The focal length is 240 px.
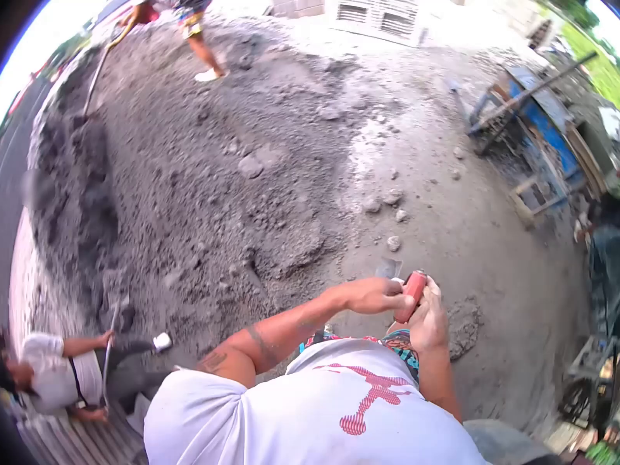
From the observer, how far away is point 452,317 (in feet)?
4.588

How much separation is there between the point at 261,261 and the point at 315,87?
5.018 feet

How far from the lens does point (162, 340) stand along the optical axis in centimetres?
150.3

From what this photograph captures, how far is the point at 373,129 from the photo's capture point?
1.888 m

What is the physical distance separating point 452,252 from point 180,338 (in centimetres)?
216.0

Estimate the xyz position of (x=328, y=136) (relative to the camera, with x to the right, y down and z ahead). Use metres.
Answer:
(0.136, -0.747, 1.752)

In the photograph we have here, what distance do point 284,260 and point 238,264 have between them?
11.19 inches

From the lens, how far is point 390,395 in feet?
0.781

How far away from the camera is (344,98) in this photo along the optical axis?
1865 mm

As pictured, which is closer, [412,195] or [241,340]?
[241,340]

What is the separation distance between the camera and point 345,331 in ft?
4.885

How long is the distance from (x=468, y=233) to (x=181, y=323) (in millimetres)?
2286

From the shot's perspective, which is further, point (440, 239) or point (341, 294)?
point (440, 239)

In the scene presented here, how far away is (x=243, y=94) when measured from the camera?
1.674 m

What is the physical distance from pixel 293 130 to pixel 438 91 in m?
1.633

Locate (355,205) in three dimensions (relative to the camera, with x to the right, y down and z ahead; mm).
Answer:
(318, -195, 1667)

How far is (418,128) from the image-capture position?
6.020ft

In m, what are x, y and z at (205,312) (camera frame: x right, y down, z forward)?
(-0.749, 0.557, 1.519)

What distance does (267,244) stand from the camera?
5.048 ft

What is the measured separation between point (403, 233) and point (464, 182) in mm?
758
